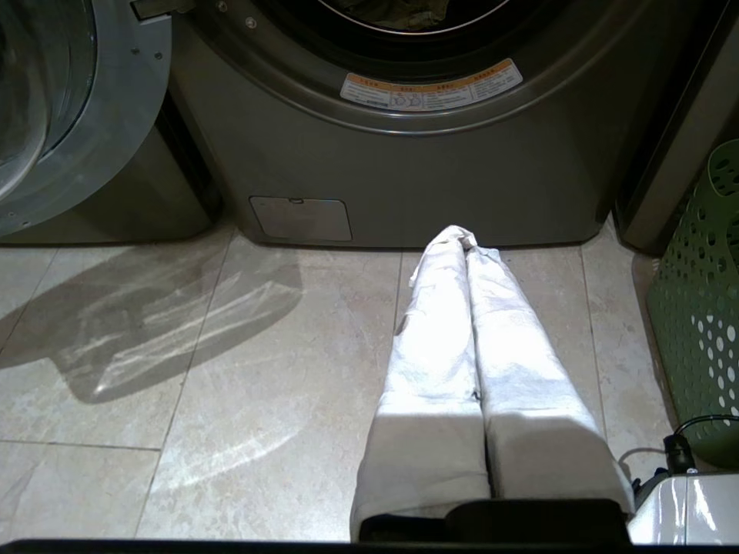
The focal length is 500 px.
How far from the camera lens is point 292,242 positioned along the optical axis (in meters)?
0.949

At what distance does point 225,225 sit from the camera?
3.343 feet

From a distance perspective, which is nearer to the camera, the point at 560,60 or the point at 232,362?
the point at 560,60

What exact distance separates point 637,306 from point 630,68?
41.7 centimetres

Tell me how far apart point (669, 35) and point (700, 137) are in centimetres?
17.2

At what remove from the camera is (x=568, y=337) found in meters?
0.817

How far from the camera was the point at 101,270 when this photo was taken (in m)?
0.993

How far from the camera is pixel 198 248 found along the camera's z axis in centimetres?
99.9

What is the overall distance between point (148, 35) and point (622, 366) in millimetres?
789

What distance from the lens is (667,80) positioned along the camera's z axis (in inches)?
24.86

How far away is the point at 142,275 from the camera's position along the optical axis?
97.6 cm

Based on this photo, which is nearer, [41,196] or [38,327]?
[41,196]

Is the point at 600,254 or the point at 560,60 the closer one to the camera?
the point at 560,60

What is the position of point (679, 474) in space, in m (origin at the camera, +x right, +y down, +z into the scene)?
(0.302, 0.194, 0.459)

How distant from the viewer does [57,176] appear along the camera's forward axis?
61.4cm

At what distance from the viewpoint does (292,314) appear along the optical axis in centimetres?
89.9

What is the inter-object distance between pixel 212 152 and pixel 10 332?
20.22 inches

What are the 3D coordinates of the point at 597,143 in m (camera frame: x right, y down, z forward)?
(0.330, -0.194, 0.699)

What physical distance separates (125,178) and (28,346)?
34.5 centimetres

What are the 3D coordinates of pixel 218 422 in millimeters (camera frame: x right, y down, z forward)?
(-235, 228, 807)

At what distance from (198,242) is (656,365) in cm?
85.3
